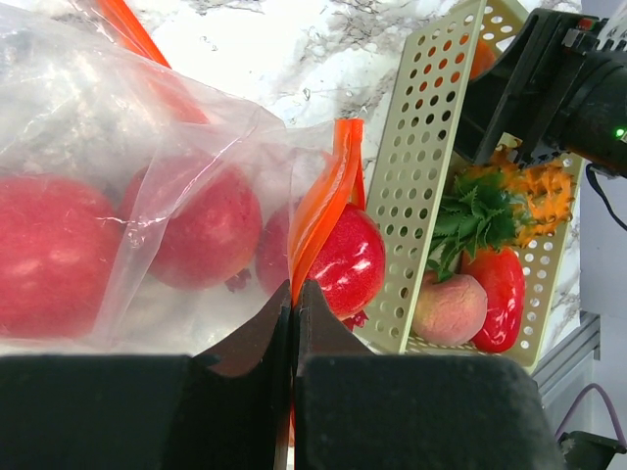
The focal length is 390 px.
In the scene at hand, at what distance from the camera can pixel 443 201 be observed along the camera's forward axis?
1.088 ft

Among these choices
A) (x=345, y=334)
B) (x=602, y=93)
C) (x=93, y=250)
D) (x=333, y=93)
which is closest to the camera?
(x=345, y=334)

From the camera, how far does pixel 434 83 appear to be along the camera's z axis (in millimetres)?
294

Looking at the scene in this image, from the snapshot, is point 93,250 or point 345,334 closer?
point 345,334

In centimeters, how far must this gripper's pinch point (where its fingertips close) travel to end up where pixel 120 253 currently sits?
12.2

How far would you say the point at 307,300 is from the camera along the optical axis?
117mm

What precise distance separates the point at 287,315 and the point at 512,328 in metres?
0.34

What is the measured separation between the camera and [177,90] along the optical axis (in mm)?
249

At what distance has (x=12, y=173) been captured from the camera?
0.20m

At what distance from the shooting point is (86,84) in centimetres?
21.3

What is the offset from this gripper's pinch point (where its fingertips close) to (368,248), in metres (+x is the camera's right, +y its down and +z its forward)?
(0.036, -0.014, 0.067)

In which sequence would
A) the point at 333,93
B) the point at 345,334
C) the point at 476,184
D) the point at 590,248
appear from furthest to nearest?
1. the point at 590,248
2. the point at 476,184
3. the point at 333,93
4. the point at 345,334

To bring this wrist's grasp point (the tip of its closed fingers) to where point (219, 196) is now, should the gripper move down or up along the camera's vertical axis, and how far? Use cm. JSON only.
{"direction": "up", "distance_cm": 4.4}

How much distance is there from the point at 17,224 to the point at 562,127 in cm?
31.7

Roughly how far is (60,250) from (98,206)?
3.4cm

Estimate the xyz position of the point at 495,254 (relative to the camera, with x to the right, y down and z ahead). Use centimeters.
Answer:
(17.7, 1.4, 38.1)

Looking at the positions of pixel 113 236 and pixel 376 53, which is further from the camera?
pixel 376 53

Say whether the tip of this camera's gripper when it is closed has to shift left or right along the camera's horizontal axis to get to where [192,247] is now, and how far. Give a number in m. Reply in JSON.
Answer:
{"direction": "left", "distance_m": 0.062}

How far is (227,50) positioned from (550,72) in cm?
20.7

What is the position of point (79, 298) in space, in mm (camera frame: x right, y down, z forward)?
(-124, 30, 198)

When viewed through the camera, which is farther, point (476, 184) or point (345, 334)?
point (476, 184)

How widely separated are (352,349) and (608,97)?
24.3cm

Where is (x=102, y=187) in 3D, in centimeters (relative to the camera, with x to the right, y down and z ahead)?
(-12.8, -3.1, 22.6)

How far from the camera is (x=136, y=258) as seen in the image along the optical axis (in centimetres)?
21.9

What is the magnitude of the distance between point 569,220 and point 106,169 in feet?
1.27

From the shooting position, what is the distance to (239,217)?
0.740ft

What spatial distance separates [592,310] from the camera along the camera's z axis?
0.66 metres
